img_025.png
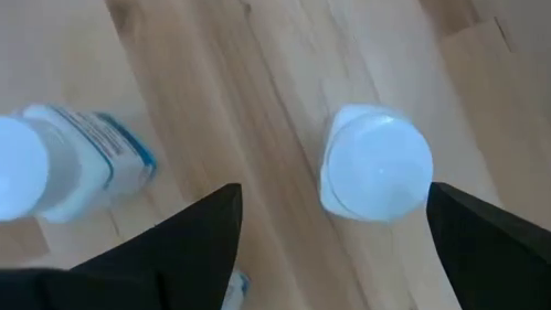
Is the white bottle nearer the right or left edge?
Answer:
Left
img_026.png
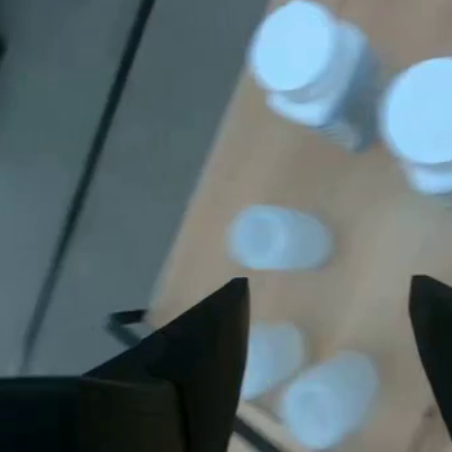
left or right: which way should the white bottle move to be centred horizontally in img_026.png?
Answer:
Left
